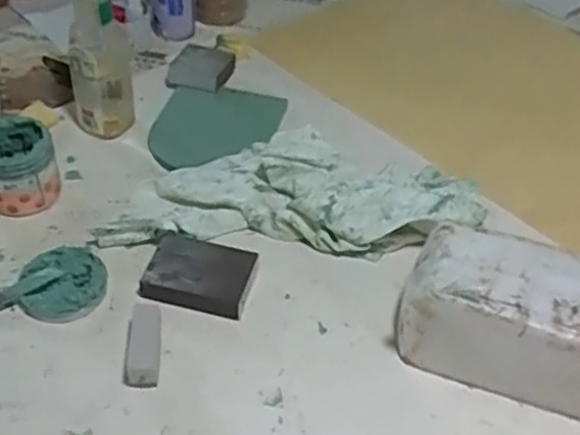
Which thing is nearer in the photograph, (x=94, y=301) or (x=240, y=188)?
(x=94, y=301)

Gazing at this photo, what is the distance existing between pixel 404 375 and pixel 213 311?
183 millimetres

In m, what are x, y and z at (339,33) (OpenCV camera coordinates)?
(0.079, -0.294, 1.113)

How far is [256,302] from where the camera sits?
26.13 inches

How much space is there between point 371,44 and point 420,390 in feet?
2.015

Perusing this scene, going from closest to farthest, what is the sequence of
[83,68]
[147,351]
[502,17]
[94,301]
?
[147,351]
[94,301]
[83,68]
[502,17]

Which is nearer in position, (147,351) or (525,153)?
(147,351)

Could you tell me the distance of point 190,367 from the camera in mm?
620

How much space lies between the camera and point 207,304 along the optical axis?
649mm

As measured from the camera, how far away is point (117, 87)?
83.0 centimetres

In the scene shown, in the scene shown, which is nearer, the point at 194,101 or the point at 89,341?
the point at 89,341

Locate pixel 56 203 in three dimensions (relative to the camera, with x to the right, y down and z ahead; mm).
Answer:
(-247, -15, 728)

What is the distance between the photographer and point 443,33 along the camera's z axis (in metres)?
1.076

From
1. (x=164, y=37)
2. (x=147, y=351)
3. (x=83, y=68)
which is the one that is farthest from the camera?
(x=164, y=37)

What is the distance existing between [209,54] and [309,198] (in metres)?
0.298

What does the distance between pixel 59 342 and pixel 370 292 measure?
298mm

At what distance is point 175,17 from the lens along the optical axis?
1.001m

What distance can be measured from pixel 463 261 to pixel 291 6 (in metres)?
0.670

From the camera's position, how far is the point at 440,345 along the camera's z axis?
597 mm

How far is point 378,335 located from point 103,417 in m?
0.258

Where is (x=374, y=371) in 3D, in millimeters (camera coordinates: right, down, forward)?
(76, 139, 630)

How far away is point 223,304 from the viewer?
64.8 cm

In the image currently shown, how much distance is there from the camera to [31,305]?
2.112ft
